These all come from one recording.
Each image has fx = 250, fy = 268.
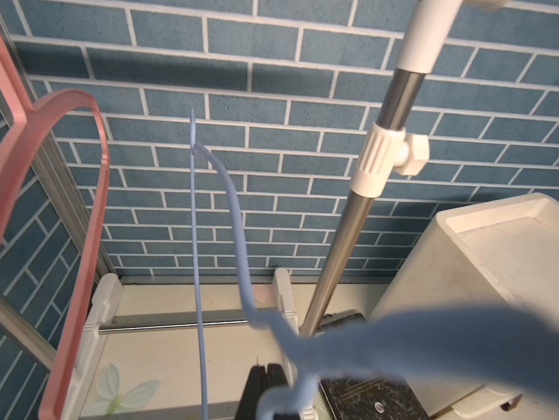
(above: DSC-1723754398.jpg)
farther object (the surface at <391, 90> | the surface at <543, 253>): surface at <543, 253>
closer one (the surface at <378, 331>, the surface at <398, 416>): surface at <378, 331>
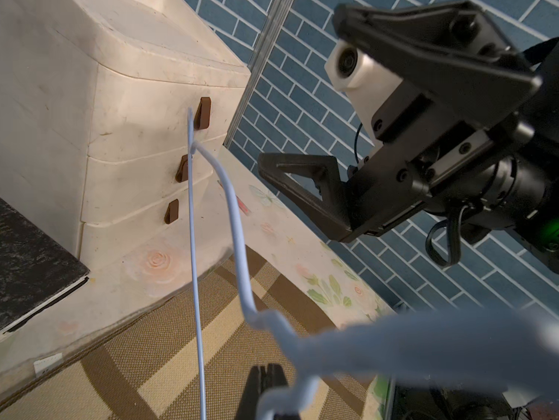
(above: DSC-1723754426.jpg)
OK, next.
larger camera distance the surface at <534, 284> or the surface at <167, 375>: surface at <534, 284>
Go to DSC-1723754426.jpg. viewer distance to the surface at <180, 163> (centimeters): 34
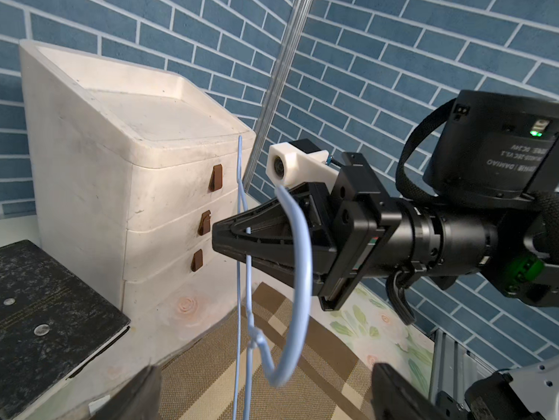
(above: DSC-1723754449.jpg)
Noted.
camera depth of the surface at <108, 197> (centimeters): 27
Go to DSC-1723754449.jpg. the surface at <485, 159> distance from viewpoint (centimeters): 16
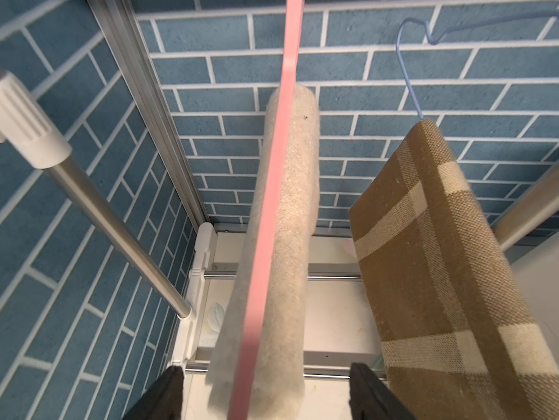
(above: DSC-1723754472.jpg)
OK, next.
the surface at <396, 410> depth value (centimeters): 7
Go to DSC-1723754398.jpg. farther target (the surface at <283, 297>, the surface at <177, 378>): surface at <283, 297>
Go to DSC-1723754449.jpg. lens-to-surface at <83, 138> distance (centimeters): 26
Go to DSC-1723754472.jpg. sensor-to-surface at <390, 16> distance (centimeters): 31
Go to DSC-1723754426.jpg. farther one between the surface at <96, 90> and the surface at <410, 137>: surface at <96, 90>
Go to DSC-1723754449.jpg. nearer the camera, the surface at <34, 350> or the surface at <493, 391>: surface at <34, 350>
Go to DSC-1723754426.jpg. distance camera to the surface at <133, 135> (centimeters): 24
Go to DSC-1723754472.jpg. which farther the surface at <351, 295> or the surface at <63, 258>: surface at <351, 295>
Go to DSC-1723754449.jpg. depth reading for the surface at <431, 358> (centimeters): 56
